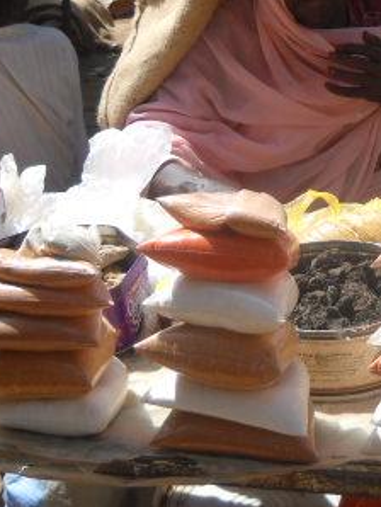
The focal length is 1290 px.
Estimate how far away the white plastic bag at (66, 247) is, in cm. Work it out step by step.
Edges: (26, 234), (101, 249)
Actual size: about 10.1 cm
Apparent size = sqrt((101 - 26)^2 + (249 - 234)^2) = 76 px
Distance from the camera = focal length * actual size / apparent size = 1290 * 10.1 / 76 = 171.4 cm
